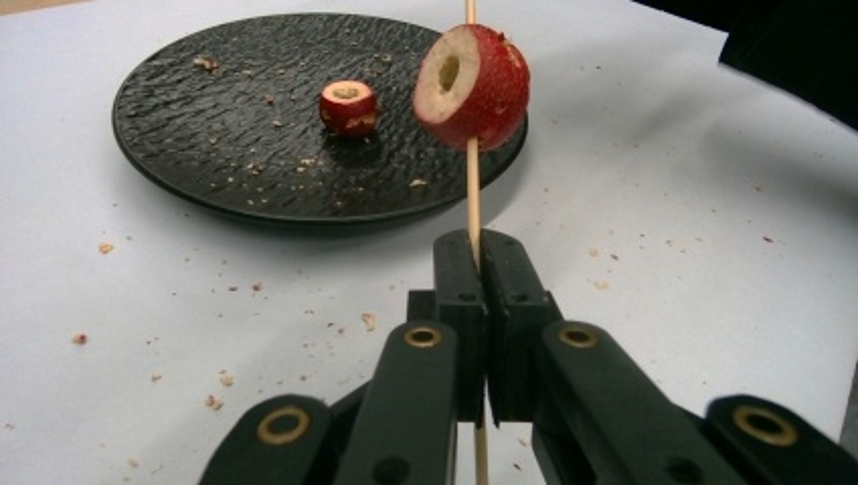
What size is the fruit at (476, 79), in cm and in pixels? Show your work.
Physical size ≈ 2.7 cm
Edges: (454, 147), (492, 32)
Apparent size = √((492 - 454)² + (147 - 32)²) = 121 px
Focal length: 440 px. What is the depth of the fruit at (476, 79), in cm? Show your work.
Depth = focal length × physical size / apparent size = 440 × 2.7 / 121 = 9.8 cm
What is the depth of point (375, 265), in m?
0.185
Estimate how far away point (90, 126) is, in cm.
22.8
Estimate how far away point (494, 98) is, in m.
0.098
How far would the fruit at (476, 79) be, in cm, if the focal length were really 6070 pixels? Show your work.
Depth = focal length × physical size / apparent size = 6070 × 2.7 / 121 = 135.4 cm
